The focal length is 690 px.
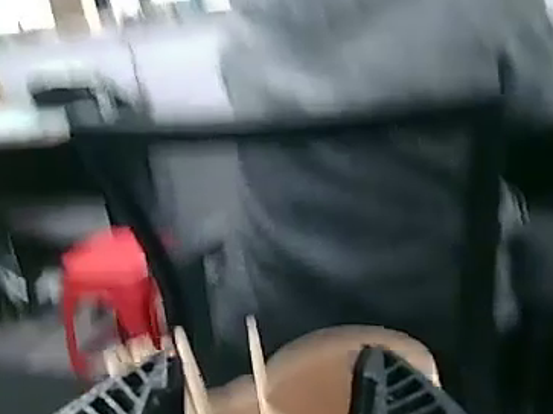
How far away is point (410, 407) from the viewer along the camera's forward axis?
0.108 m

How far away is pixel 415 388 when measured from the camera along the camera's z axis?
4.49 inches

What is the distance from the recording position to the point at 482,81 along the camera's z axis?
709 millimetres

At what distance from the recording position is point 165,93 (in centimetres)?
237.6

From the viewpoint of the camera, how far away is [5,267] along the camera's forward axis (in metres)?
2.320

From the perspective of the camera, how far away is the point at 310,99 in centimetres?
74.2

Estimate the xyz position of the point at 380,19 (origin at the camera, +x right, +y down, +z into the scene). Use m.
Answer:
(0.101, -0.185, 0.703)

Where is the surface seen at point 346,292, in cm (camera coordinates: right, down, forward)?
(8.0, 9.9, 79.2)

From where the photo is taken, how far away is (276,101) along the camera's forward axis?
75.7 centimetres

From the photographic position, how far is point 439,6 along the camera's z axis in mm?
689

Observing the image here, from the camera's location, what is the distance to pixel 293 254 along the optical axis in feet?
2.611

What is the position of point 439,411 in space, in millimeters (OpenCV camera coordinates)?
(25, 31, 107)
